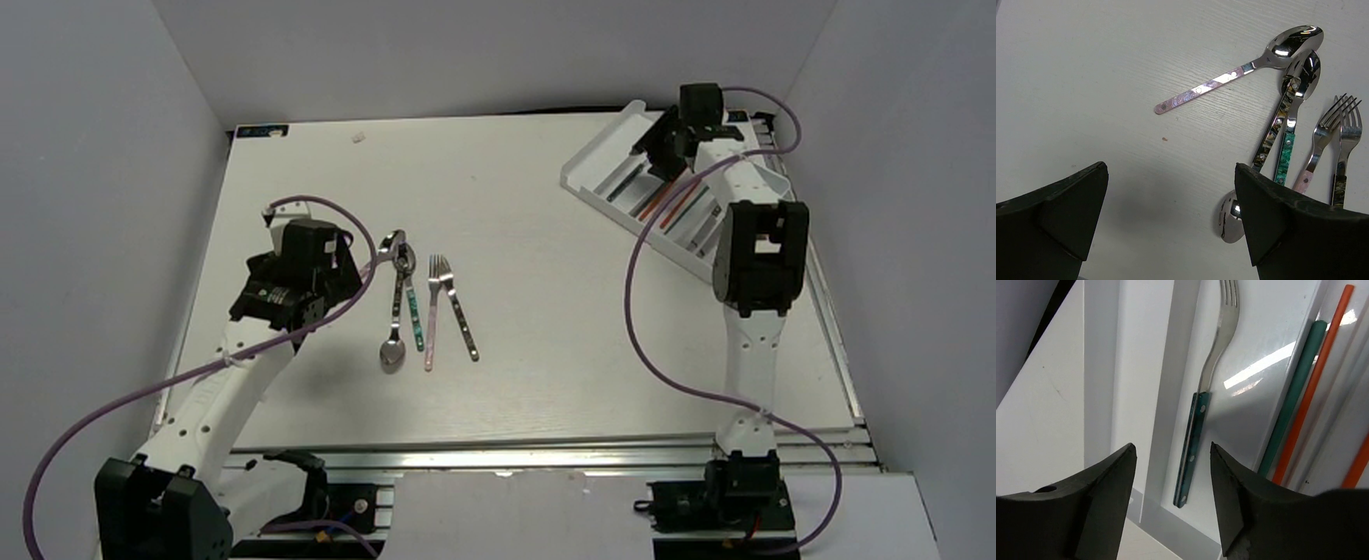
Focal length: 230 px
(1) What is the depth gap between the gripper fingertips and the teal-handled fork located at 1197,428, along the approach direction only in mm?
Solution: Something like 33 mm.
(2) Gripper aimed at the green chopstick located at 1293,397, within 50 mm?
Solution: No
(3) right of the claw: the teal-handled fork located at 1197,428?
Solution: Yes
